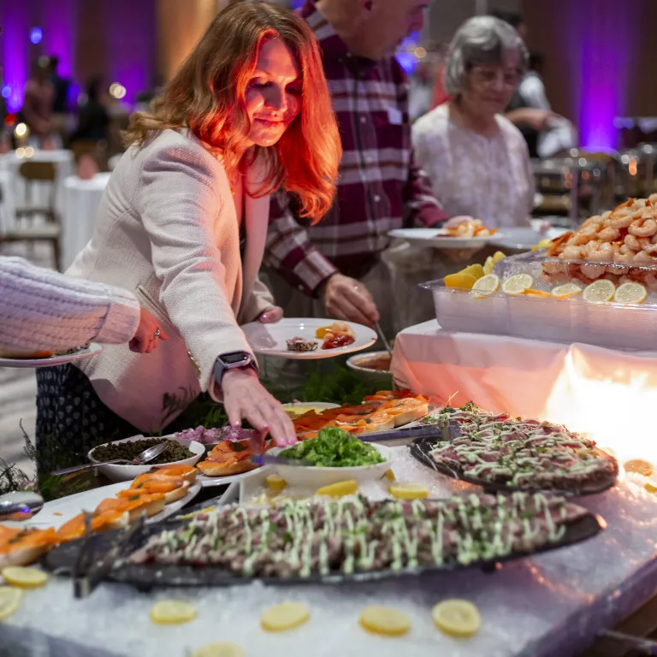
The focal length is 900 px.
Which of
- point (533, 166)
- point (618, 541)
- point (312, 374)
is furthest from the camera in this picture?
point (533, 166)

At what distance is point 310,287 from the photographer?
2.58 metres

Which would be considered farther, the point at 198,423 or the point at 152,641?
the point at 198,423

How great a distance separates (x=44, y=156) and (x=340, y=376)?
26.5 feet

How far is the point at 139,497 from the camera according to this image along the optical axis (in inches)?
54.2

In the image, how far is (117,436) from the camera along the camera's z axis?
201cm

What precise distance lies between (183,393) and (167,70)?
15.8 m

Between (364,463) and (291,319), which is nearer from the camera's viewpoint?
(364,463)

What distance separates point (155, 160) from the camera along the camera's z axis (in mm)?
1766

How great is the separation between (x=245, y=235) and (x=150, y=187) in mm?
342

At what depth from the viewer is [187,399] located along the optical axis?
2.05 m

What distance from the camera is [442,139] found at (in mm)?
3420

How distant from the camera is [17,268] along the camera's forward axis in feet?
4.61

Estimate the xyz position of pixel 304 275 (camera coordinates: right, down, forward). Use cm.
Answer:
(-7, -15, 258)

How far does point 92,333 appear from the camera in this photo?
5.01ft

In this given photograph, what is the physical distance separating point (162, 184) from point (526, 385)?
2.77 ft

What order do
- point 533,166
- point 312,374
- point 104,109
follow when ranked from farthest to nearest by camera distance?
point 104,109 → point 533,166 → point 312,374

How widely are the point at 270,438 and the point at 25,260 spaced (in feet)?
1.83

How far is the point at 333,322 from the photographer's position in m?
2.09

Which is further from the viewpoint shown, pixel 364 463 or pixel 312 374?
pixel 312 374

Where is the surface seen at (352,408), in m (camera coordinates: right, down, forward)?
(0.05, 0.17, 1.87)

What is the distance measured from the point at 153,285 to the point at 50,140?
9055mm

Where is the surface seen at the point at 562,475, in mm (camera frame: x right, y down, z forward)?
(348, 218, 1335)
